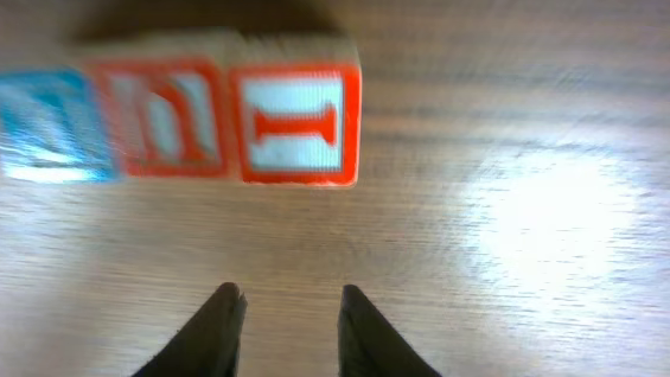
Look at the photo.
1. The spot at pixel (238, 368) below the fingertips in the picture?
yes
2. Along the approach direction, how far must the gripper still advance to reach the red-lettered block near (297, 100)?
0.5in
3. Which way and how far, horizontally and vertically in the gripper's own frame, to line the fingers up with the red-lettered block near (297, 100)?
right: 0.1in, then up: 1.9in
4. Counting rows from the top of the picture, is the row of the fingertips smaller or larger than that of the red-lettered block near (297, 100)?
larger
